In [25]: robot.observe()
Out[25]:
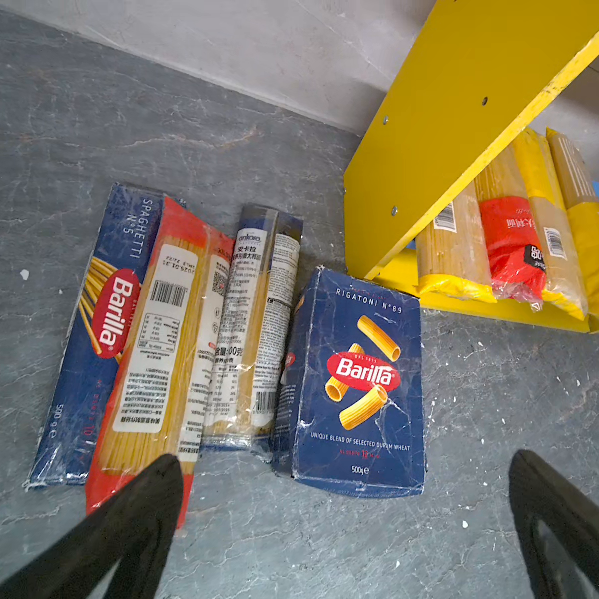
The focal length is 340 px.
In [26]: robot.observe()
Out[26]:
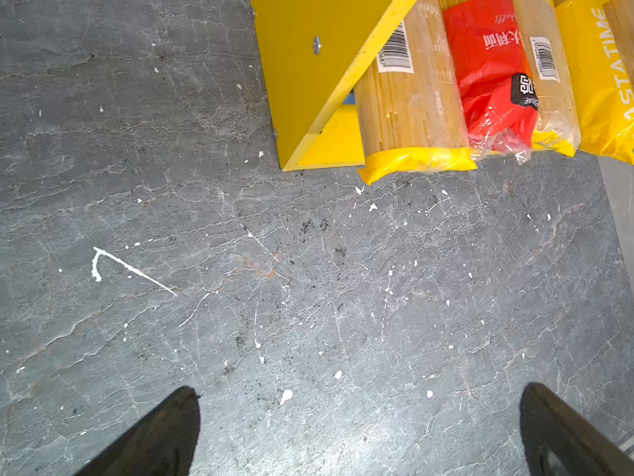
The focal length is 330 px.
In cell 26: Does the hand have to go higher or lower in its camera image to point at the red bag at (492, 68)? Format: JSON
{"value": "up"}
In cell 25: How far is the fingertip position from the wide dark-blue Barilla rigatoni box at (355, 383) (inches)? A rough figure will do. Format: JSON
{"value_in": 9}
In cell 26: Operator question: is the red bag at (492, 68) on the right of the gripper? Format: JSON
{"value": true}
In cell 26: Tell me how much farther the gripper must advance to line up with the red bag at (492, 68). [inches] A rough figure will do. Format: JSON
{"value_in": 8}
